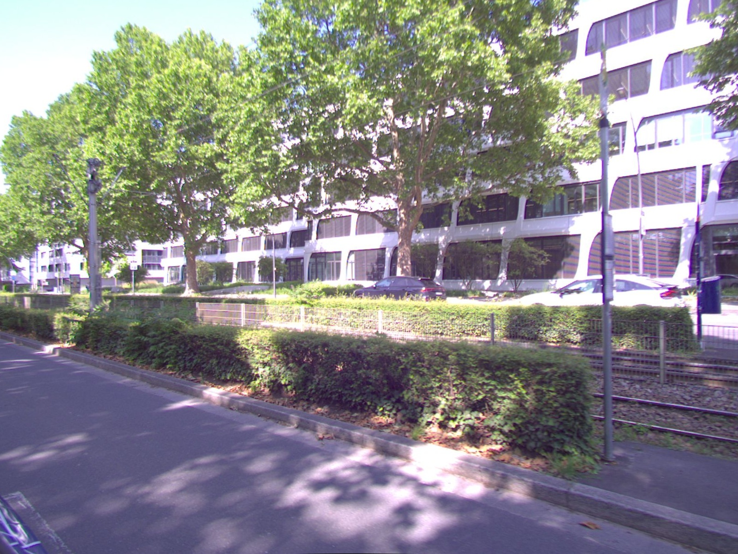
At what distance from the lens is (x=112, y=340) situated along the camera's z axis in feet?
31.2

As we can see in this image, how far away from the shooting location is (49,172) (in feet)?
172

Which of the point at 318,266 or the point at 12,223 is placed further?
the point at 12,223

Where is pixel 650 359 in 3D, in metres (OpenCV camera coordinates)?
(5.00, 1.42, 8.29)

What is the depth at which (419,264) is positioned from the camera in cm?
3541

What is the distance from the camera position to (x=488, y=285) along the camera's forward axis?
121 ft

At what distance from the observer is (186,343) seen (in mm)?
7583

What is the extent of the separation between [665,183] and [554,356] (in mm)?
25748

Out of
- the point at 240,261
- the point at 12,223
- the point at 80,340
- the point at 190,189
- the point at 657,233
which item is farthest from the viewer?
the point at 240,261

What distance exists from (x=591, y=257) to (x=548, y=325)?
79.6ft

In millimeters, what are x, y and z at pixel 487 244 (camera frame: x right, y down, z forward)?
(9484, -2502, 37041)

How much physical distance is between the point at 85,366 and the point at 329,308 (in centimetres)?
740

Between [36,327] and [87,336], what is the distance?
4182 millimetres

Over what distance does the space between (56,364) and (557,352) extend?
1029 cm

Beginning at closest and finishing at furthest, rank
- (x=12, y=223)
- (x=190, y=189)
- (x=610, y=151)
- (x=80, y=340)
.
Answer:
(x=610, y=151), (x=80, y=340), (x=190, y=189), (x=12, y=223)

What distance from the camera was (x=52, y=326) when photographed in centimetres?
1201

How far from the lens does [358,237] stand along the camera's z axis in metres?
46.1

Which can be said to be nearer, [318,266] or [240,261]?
[318,266]

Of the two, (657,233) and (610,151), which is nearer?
(610,151)

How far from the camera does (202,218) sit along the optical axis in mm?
41866

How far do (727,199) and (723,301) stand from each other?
77.7ft

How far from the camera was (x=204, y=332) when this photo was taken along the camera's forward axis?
23.5 ft

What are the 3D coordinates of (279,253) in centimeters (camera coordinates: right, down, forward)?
(-1229, -311, 6321)
